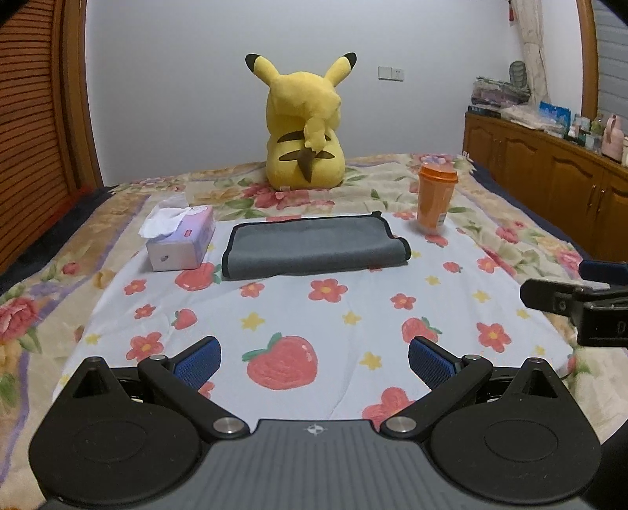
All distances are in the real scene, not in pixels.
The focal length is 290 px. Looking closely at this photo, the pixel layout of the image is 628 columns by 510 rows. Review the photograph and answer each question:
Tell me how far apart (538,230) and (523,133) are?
3.309 feet

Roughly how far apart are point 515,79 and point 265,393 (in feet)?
7.988

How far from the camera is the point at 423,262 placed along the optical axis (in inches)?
18.70

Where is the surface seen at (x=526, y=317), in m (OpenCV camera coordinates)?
(0.310, 0.068, 0.350)

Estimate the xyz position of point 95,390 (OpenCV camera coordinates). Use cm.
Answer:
(-7.6, 4.0, 7.2)

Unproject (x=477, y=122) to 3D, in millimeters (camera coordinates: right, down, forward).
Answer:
(1081, -1014, 1571)

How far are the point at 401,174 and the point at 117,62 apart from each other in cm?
183.6

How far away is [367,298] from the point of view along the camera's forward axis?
0.399m

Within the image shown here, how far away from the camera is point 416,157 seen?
1.101 meters

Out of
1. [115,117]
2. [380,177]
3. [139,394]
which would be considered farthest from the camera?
[115,117]

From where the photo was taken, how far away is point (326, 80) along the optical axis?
746 mm

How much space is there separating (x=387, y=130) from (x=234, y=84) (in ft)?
3.322

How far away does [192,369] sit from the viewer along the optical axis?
11.0 centimetres

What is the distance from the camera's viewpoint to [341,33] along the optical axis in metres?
1.315

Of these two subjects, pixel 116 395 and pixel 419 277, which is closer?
pixel 116 395

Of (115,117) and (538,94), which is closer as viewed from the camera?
(538,94)

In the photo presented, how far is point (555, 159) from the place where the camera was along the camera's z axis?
100.0 centimetres

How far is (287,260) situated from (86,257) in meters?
0.466

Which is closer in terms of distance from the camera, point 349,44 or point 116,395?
point 116,395

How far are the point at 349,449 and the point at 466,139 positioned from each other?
223.5cm

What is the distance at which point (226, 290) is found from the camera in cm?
41.2

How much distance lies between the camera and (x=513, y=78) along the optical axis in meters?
1.425

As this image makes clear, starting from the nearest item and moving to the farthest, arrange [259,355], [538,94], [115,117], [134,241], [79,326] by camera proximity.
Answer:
[259,355]
[79,326]
[134,241]
[538,94]
[115,117]
